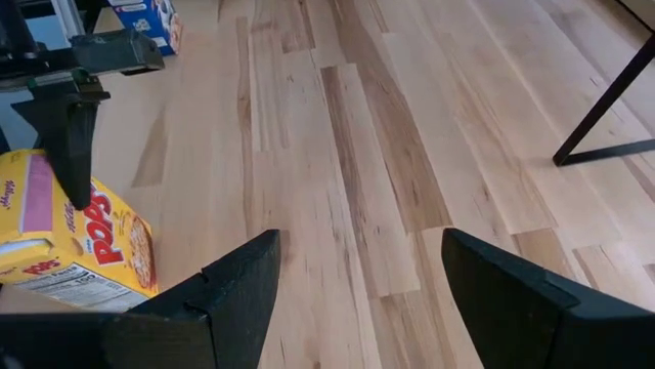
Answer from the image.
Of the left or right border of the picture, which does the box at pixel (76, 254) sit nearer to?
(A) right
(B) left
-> B
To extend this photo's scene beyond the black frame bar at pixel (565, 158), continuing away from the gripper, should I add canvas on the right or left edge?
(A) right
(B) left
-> A
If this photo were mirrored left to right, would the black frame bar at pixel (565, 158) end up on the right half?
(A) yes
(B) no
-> B
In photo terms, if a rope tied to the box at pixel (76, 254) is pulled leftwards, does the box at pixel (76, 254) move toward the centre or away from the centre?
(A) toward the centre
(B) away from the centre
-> B
